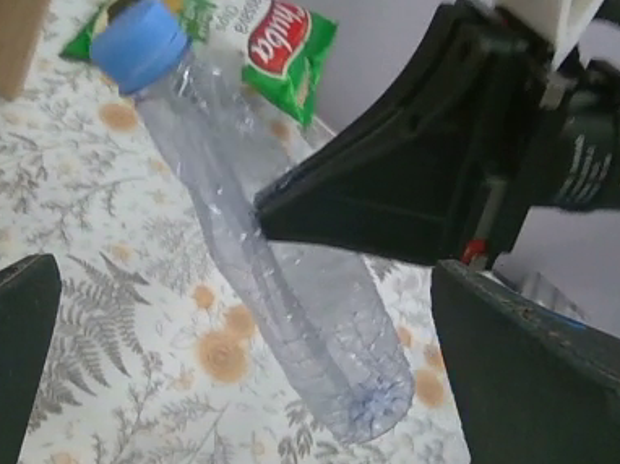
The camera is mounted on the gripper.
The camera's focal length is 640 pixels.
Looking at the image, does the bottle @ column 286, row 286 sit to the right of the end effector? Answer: Yep.
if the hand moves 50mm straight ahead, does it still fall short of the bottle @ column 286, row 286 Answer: Yep.
